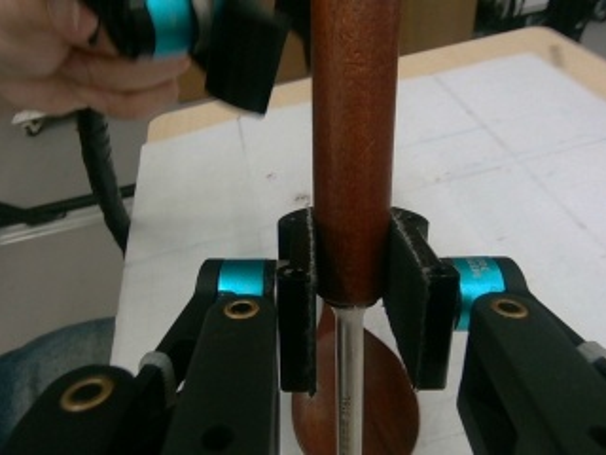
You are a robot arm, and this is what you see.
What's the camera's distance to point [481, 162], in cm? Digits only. 39.0
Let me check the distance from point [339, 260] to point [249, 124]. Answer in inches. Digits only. 17.5
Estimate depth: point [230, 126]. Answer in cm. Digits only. 50.8
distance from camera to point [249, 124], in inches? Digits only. 19.8
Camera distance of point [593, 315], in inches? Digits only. 10.6
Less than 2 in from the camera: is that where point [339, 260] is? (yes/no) no
